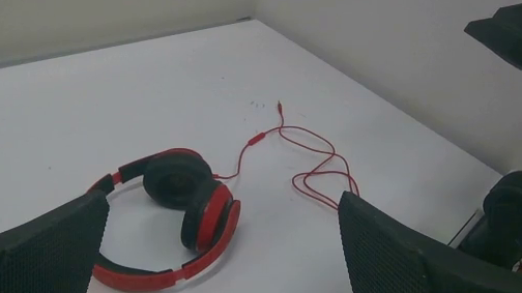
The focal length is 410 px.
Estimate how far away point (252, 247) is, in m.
0.527
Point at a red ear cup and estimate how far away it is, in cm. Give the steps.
Location: (211, 199)
Edges: (194, 250), (217, 181)
Size in pixels = sqrt((217 - 194)^2 + (250 - 181)^2) = 73 px
Real size: about 8.3 cm
Distance from the camera = focal length * real size / size in pixels = 410 * 8.3 / 73 = 46.6 cm
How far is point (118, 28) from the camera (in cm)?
86.5
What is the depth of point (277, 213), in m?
0.581
